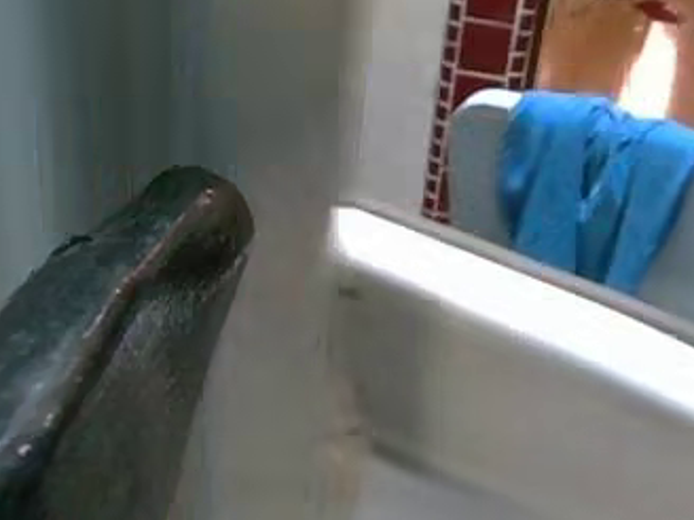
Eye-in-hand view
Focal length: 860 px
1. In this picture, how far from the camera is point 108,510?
Seen from the camera, point 108,510 lies at a depth of 7.2 cm.
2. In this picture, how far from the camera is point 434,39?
Seen from the camera, point 434,39 lies at a depth of 80.6 cm.
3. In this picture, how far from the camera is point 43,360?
Seen from the camera, point 43,360 lies at a depth of 6.7 cm.
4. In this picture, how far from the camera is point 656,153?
Seen from the camera, point 656,153 lies at a depth of 61.5 cm.
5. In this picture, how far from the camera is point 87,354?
Seen from the camera, point 87,354 lies at a depth of 6.8 cm.
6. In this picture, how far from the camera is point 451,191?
Seen from the camera, point 451,191 lies at a depth of 72.8 cm.
